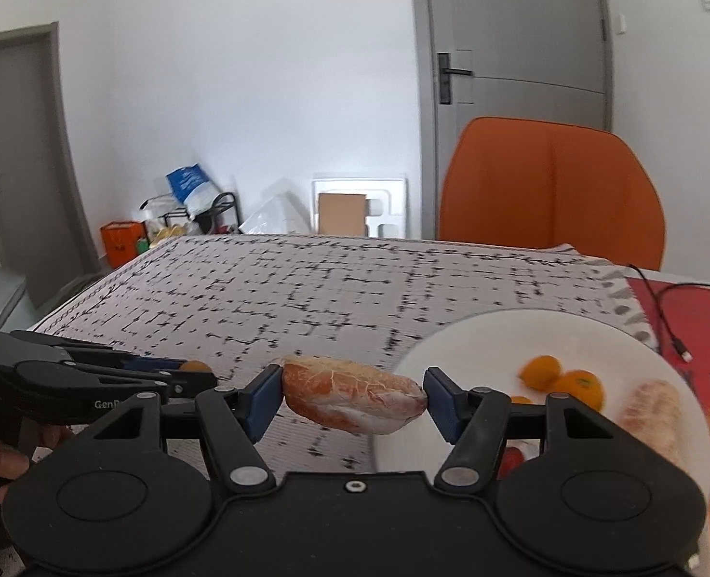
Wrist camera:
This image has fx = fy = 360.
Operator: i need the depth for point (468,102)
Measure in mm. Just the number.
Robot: 1339
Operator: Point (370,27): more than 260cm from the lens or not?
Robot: No.
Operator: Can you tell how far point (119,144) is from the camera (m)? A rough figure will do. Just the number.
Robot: 1.91
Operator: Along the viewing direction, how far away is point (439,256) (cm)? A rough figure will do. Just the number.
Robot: 42
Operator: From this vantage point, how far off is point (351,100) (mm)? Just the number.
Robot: 1487
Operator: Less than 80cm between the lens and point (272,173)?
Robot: No.
